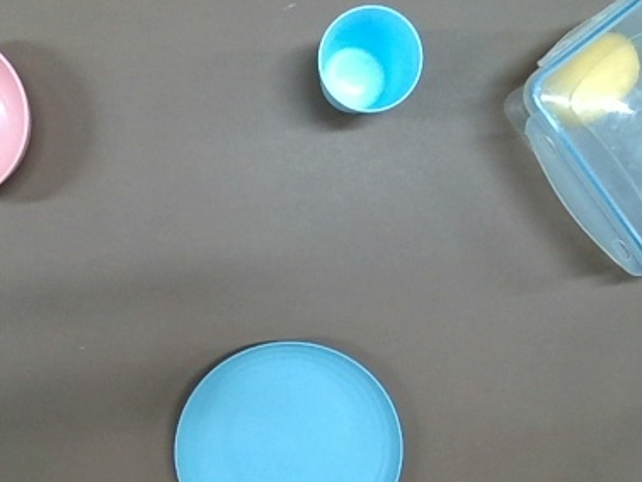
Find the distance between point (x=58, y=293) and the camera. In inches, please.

22.1 inches.

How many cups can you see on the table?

Just one.

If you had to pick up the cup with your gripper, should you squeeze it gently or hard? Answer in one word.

Gently

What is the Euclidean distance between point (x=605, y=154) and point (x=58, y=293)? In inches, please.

18.4 inches.

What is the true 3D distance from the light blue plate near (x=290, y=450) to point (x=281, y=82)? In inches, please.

12.8 inches.

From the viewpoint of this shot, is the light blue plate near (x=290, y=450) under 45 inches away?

Yes.

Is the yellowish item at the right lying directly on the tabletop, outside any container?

No, it is inside a clear plastic container.

